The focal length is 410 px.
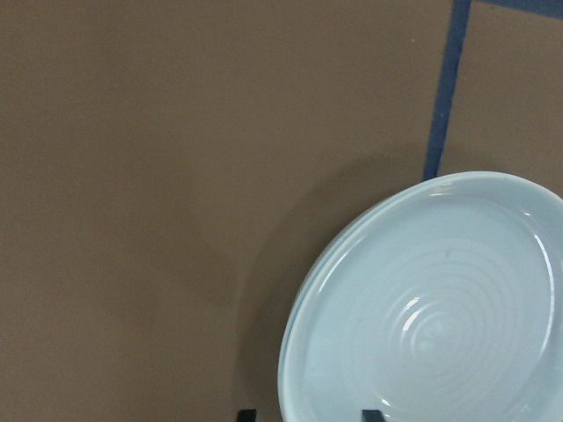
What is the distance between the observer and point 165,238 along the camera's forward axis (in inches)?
7.14

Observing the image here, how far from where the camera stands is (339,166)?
0.196 metres

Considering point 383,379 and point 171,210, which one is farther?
point 383,379

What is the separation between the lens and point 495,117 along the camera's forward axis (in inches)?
8.35

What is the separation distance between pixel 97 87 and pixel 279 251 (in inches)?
4.08

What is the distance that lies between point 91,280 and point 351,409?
14.2 cm

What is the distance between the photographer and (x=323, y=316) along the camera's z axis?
200 millimetres

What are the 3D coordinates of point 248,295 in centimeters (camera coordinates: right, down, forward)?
(-1.6, 3.7, 19.8)

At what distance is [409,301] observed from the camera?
0.212m

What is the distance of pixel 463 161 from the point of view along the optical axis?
212 mm

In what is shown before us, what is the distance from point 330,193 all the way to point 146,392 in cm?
12.8

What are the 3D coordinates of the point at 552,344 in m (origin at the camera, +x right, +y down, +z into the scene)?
(0.158, 0.073, 0.241)

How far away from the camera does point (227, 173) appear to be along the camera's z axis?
182 millimetres

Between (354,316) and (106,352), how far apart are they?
0.117 meters

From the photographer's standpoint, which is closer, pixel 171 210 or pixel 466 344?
pixel 171 210

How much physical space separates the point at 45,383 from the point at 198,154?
121 millimetres

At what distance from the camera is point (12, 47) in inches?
5.93

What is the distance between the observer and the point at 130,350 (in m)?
0.188

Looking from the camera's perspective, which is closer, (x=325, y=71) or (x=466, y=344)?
(x=325, y=71)

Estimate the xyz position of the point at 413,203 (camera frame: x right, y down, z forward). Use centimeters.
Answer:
(6.1, -0.7, 19.3)

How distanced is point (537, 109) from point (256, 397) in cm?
21.0
